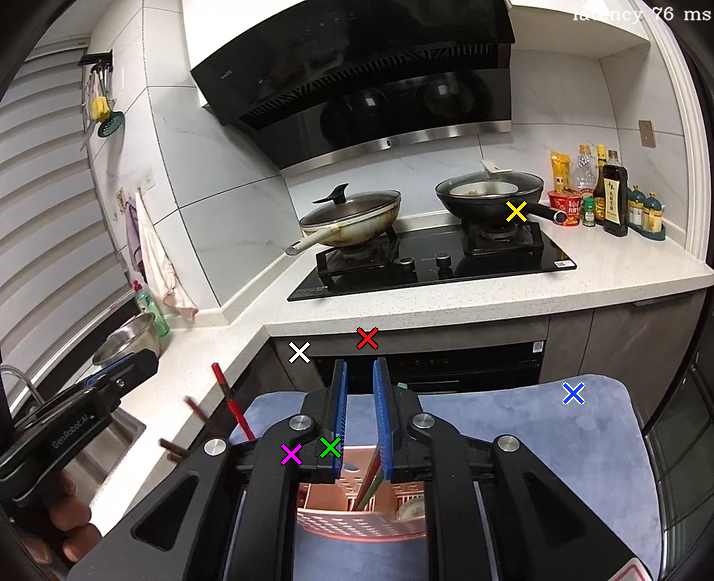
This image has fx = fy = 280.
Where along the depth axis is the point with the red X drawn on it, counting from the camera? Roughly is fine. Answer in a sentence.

From the lens, the point with the red X drawn on it is about 63 cm away.

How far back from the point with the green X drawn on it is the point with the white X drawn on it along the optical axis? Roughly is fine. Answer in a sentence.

Relative to the camera, the point with the white X drawn on it is deeper than the point with the green X drawn on it by 65 cm.

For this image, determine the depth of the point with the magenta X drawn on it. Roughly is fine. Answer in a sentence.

In this image, the depth of the point with the magenta X drawn on it is roughly 7 cm.

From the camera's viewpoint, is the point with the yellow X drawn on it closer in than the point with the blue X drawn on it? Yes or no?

No.

